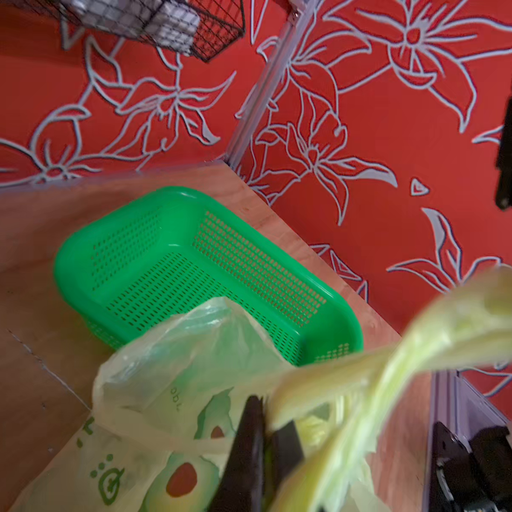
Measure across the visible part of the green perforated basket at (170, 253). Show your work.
True span ≈ 35.7 cm
Edges: (56, 259), (325, 284)
Span in the image = √((325 − 56)² + (284 − 259)²) = 270 px
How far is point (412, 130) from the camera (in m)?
0.607
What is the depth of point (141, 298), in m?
0.398
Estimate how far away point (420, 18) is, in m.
0.545
